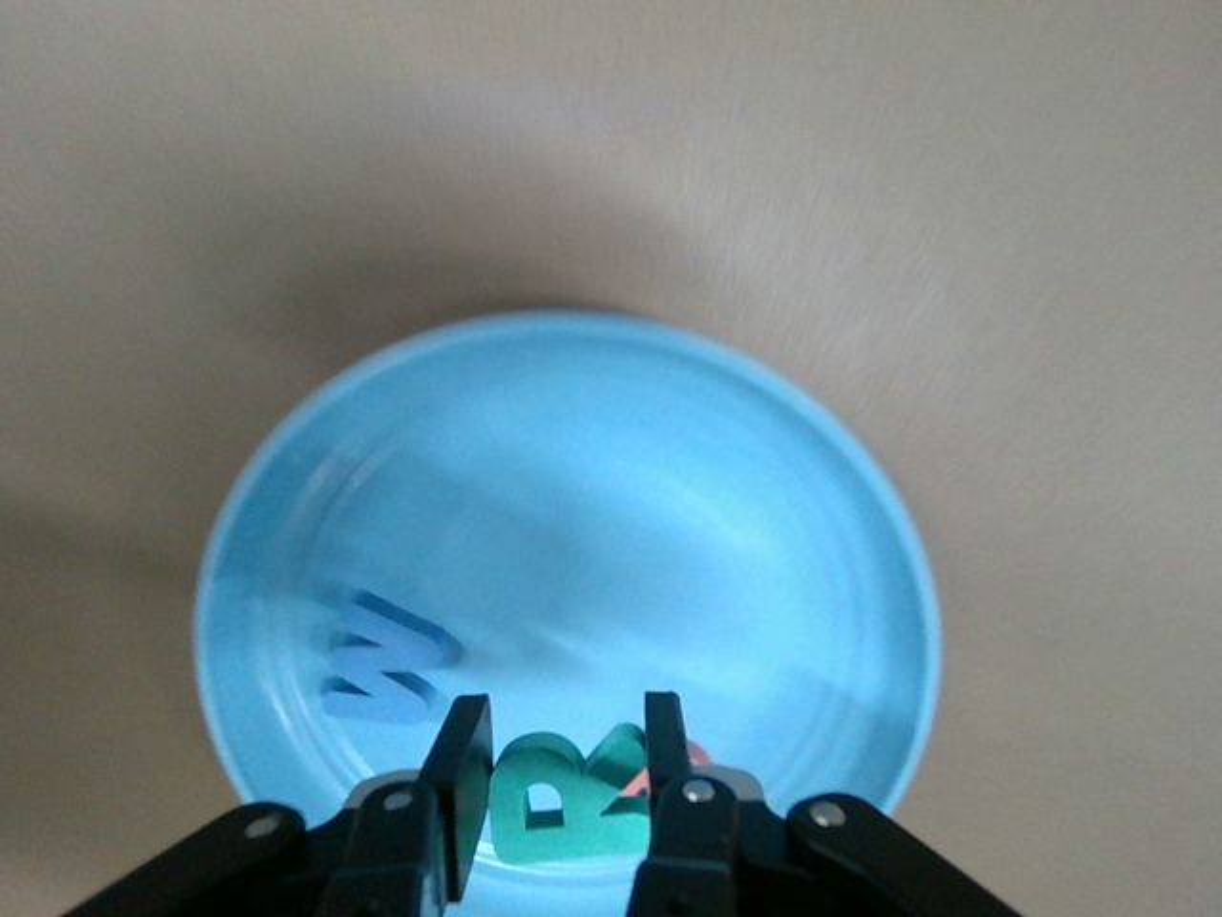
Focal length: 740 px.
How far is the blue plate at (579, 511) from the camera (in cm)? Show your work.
Real size ~ 18.2 cm
Edge pixels: (203, 572), (922, 555)
Apparent size = sqrt((922 - 203)**2 + (572 - 555)**2) = 719 px
Depth = focal length * real size / apparent size = 740 * 18.2 / 719 = 18.7 cm
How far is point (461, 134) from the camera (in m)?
0.182
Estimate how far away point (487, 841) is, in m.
0.224
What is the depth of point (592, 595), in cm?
21.1
